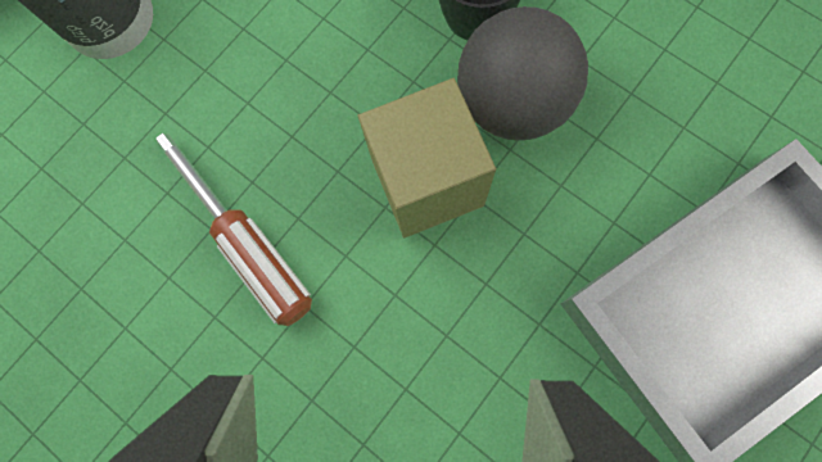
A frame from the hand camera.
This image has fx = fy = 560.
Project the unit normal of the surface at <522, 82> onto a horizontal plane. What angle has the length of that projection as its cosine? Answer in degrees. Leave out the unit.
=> 54
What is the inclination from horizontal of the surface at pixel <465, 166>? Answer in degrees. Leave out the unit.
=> 0
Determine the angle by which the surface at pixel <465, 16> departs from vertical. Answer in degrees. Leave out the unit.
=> 4
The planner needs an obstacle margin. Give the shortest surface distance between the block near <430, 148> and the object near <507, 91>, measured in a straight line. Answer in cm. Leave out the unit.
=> 0.7
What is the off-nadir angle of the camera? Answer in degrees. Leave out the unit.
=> 13
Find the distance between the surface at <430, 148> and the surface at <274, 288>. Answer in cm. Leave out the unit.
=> 10.8
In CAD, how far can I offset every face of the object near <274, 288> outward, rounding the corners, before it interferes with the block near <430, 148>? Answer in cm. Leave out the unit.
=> 5.8
